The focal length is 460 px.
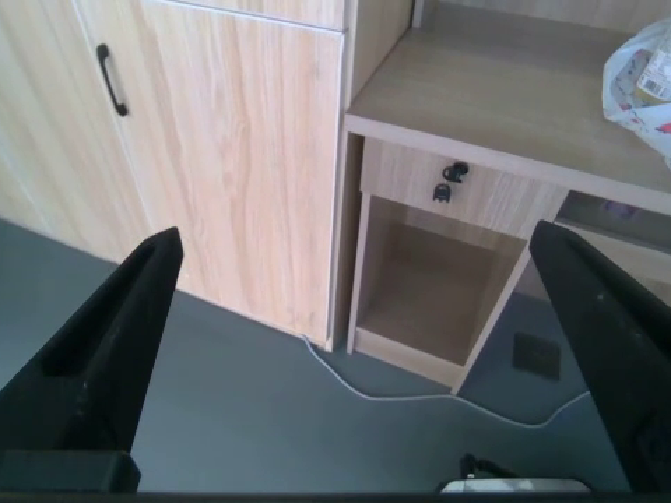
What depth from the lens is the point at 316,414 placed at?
3.352 ft

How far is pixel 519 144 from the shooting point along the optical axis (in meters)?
0.605

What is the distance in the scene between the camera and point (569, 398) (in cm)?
107.3

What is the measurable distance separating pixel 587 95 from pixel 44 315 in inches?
48.90

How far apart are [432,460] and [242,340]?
50.6 centimetres

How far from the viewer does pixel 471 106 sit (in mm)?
657

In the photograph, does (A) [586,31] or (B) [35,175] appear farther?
(B) [35,175]

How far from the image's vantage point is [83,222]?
108.1cm

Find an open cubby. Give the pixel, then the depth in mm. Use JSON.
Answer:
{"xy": [432, 285], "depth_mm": 1113}

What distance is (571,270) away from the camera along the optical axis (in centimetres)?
11.6

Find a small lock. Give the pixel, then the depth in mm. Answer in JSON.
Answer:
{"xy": [452, 178], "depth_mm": 637}

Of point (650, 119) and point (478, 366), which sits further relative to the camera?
point (478, 366)

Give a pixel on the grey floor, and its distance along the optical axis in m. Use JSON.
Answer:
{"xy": [214, 405], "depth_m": 1.019}

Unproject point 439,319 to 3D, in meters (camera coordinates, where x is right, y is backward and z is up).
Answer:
(0.231, -1.059, -0.155)

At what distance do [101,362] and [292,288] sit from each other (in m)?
0.872

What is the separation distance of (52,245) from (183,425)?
0.670m

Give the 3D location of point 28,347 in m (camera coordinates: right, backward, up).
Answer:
(-0.741, -1.068, -0.231)

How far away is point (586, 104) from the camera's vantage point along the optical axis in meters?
0.675

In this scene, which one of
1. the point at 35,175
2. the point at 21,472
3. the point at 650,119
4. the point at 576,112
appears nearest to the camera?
the point at 21,472

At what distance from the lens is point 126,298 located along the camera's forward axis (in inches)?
3.90
